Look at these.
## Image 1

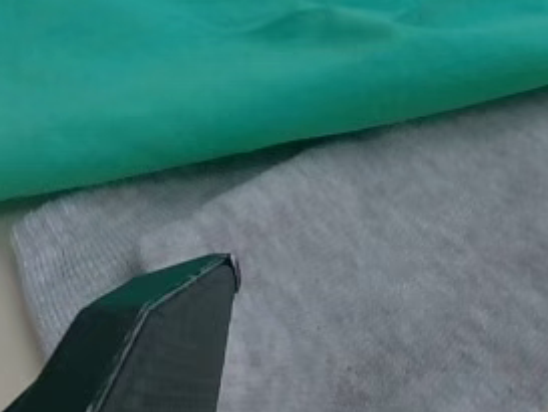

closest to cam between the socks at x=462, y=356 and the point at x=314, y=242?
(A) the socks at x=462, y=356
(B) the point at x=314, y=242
A
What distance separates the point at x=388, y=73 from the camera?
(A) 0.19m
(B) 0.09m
A
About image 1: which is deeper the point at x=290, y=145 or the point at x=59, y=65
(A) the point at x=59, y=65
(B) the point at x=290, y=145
A
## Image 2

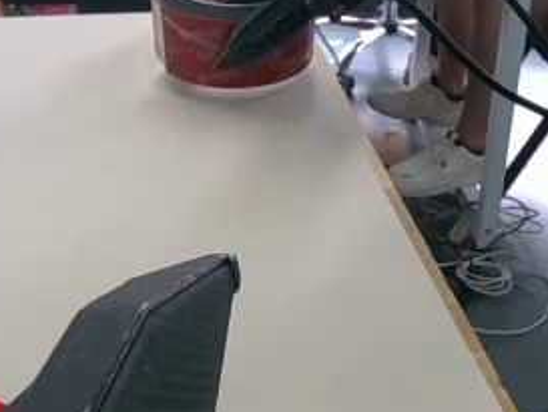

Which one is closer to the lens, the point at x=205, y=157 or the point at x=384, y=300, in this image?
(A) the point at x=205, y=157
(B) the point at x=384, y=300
B
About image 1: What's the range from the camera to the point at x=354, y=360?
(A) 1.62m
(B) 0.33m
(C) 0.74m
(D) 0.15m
D
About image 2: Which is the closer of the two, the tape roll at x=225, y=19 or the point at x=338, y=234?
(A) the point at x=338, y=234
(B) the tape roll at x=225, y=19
A
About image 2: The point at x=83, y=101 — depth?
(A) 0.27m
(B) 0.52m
B
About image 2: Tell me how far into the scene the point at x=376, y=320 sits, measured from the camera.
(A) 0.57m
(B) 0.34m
B
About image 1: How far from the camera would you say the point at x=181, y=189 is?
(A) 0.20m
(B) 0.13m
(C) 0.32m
A
